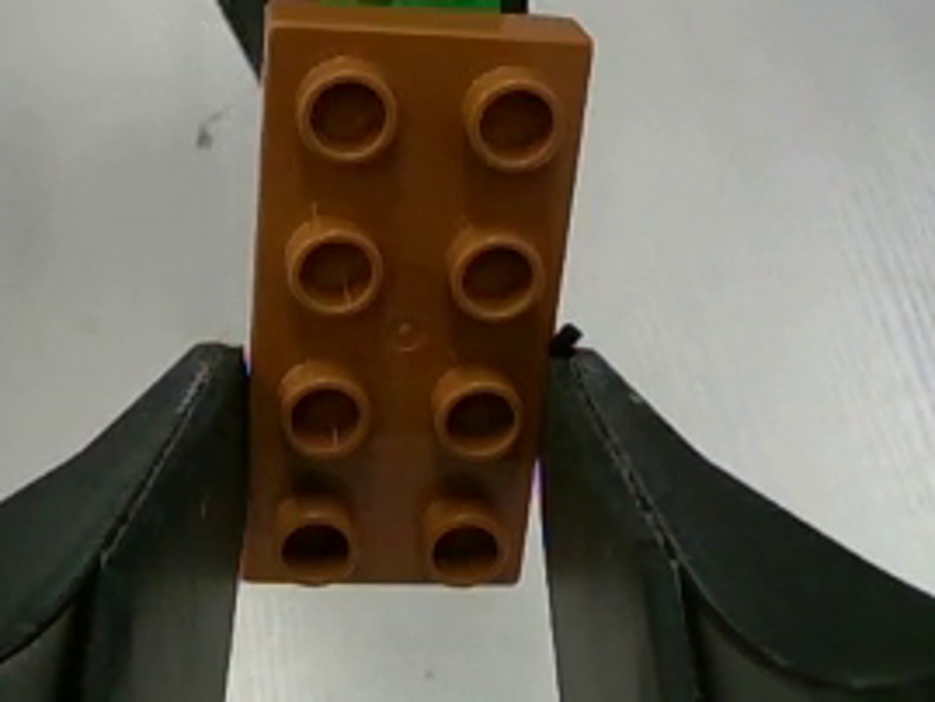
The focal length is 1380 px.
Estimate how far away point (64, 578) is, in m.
0.084
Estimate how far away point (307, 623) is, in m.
0.440
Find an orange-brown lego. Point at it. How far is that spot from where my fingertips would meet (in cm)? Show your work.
Where the fingertips would meet: at (391, 374), depth ≈ 14.9 cm
Orange-brown lego: at (422, 126), depth ≈ 13.3 cm
Ahead = object depth - fingertip depth = 13.3 - 14.9 = -1.6 cm
Right of the fingertips ≈ 0.3 cm
Down from the fingertips ≈ -2.6 cm
Straight-line distance = √(ahead² + right² + down²) = √((-1.6)² + 0.3² + (-2.6)²) = 3.1 cm
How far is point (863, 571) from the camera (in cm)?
8.4
